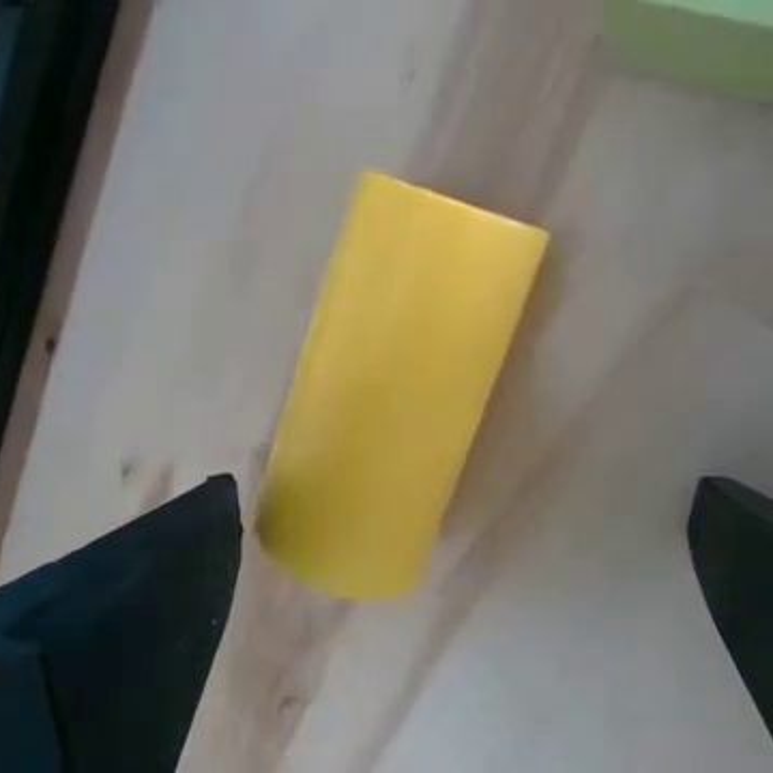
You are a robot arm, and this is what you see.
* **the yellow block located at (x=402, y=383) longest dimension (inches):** 2
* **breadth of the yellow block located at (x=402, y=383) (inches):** 1
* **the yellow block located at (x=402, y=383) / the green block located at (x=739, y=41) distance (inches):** 2
